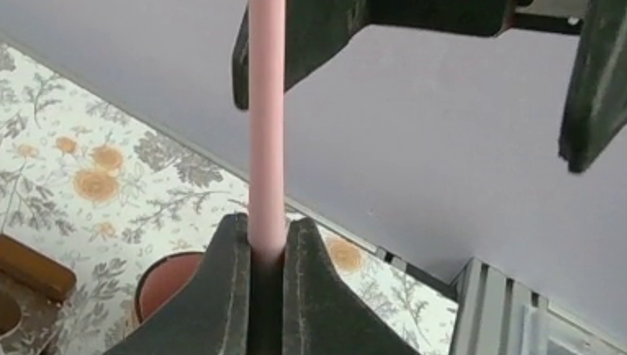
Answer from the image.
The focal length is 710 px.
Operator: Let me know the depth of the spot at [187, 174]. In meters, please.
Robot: 0.684m
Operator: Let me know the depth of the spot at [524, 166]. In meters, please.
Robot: 0.705m
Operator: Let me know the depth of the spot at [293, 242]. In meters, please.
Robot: 0.125m
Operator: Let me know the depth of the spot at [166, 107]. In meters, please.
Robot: 0.780m
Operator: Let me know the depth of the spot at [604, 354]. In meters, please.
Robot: 0.742m
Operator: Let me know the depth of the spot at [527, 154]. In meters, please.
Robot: 0.698m
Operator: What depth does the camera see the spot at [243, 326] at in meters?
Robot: 0.092m
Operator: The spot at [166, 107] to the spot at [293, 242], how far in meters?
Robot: 0.681m
